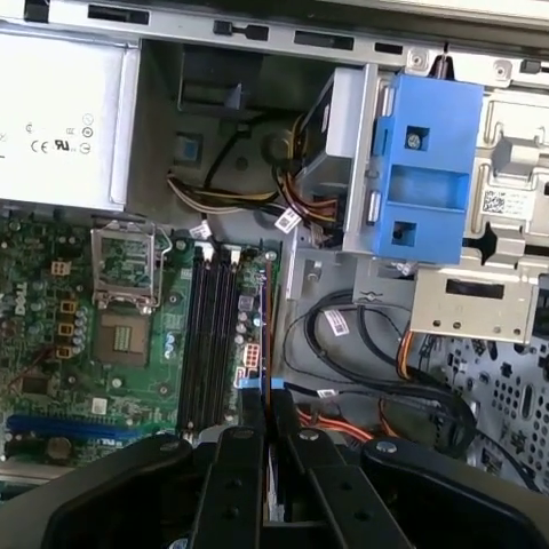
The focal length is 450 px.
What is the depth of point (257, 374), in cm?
35.7
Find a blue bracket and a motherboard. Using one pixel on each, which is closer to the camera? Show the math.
Blue bracket: pixel (424, 142), depth ~ 20.5 cm
Motherboard: pixel (130, 326), depth ~ 36.0 cm
Depths: 20.5 < 36.0
Closer to the camera: blue bracket
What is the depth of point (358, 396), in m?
0.377
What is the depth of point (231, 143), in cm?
35.8
